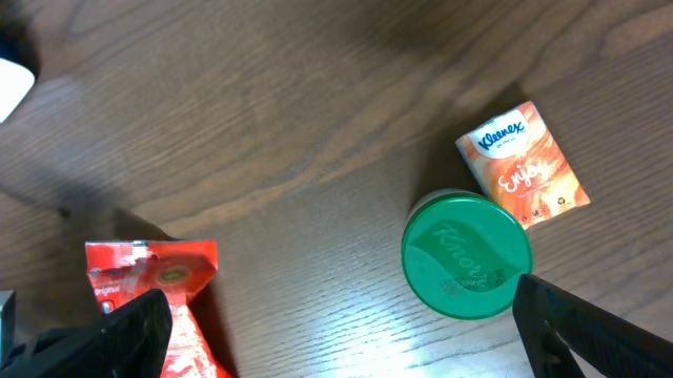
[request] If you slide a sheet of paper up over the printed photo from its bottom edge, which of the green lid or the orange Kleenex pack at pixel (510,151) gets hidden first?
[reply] the green lid
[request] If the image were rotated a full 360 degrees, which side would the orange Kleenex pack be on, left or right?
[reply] right
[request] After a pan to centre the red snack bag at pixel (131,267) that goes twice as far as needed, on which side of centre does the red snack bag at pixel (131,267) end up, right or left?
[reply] right
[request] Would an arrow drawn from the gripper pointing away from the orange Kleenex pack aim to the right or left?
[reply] left
